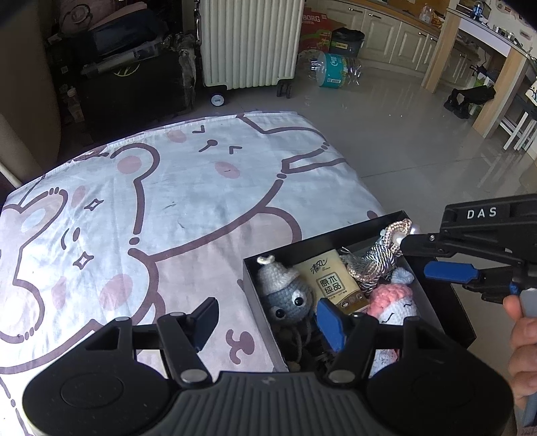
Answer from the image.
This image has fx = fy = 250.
What depth does the camera see the box seen at 439,305 at?
A: 91.4 cm B: 46.2 cm C: 23.4 cm
C
8.1 cm wide hole, the blue-grey crocheted toy seen at 286,295 pass or not
A: Yes B: No
A
the depth at the bear-print sheet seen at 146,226?
A: 66.1 cm B: 13.9 cm C: 6.4 cm D: 30.3 cm
D
